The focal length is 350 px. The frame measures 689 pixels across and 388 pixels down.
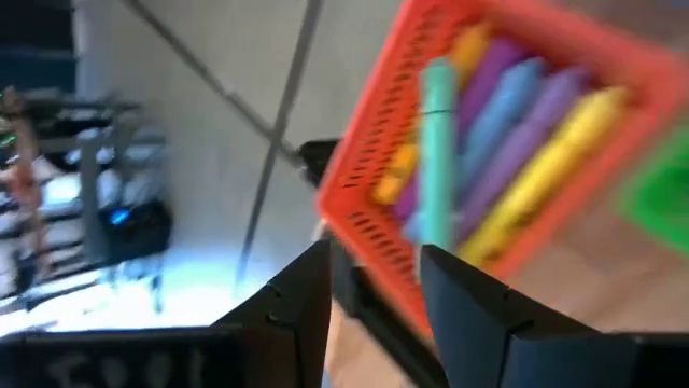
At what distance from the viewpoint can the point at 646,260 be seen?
16.4 centimetres

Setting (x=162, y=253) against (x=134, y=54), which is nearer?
(x=134, y=54)

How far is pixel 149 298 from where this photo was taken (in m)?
3.50

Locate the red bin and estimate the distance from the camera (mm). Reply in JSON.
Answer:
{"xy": [517, 140], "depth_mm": 178}

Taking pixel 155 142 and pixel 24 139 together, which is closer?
pixel 24 139

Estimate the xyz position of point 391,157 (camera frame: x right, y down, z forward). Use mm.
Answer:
(29, -26, 230)

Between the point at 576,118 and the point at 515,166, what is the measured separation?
1.39 inches

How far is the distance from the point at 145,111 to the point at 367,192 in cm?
316.0

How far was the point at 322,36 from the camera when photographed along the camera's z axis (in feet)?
4.55

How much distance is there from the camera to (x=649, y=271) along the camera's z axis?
6.45 inches

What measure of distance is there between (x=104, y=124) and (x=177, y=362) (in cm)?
344.5

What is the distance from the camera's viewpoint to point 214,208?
228.6 cm

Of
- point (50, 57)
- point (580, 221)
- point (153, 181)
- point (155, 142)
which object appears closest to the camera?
point (580, 221)

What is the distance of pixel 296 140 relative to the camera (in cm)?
160.5

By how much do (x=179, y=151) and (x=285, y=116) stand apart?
129.2 cm

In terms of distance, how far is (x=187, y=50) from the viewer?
2.16 meters

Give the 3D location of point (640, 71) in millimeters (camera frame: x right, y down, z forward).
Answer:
(97, -42, 114)

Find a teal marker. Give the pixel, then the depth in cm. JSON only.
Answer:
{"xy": [436, 151], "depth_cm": 18.4}

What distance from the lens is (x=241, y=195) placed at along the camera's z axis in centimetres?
202.0
